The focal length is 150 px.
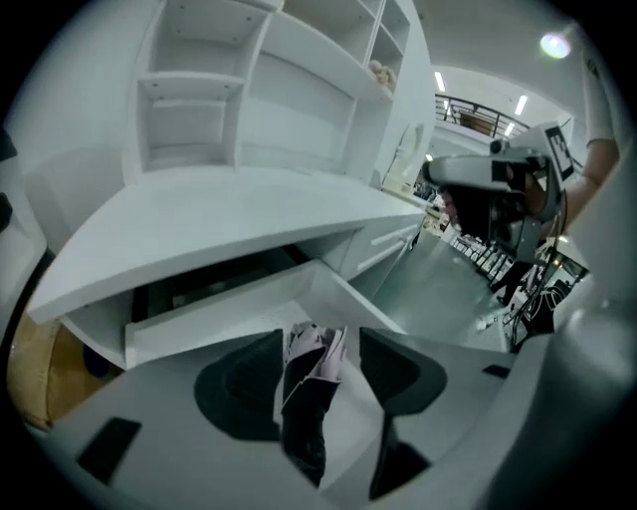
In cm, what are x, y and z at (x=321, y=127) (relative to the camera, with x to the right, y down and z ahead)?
(1.7, -62.6, 59.8)

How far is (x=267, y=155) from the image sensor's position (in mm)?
526

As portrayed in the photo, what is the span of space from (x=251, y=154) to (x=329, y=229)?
0.530m

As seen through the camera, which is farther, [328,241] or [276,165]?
[276,165]

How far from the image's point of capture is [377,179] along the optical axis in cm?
107.2

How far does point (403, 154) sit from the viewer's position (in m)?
1.099

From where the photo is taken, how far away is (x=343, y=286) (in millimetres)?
270

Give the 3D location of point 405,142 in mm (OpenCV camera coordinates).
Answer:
(772, -1014, 1036)

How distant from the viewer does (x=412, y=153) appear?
1.197 metres

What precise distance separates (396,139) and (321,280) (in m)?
1.363

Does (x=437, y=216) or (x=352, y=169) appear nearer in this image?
(x=352, y=169)

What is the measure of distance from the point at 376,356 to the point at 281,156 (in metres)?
0.719

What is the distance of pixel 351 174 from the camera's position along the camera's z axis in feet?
2.600

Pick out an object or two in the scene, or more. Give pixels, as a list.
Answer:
- open white drawer (200, 319)
- folded black-and-lilac fabric umbrella (307, 397)

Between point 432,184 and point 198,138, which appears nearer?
point 432,184

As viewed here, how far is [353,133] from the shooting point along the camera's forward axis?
0.696 m

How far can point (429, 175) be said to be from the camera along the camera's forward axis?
0.111 meters

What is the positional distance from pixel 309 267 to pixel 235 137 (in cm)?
39.9
